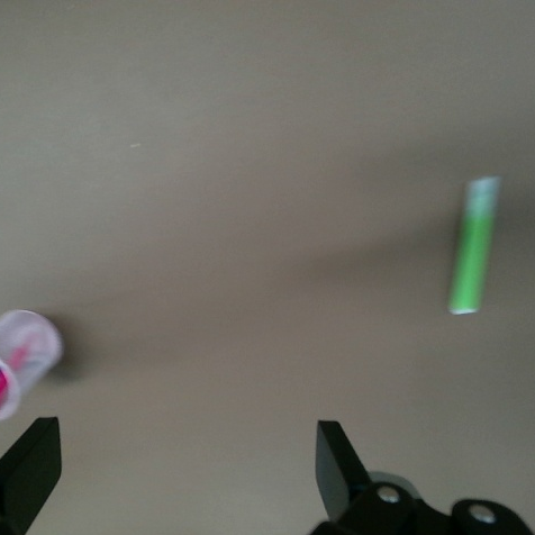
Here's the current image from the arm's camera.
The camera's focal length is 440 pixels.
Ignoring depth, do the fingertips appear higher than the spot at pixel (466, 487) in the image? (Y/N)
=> Y
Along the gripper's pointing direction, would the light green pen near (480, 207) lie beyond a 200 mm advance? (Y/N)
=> Y
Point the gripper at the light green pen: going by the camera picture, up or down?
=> Up
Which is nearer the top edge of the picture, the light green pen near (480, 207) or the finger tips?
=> The light green pen near (480, 207)
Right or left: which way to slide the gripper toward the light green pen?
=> Right
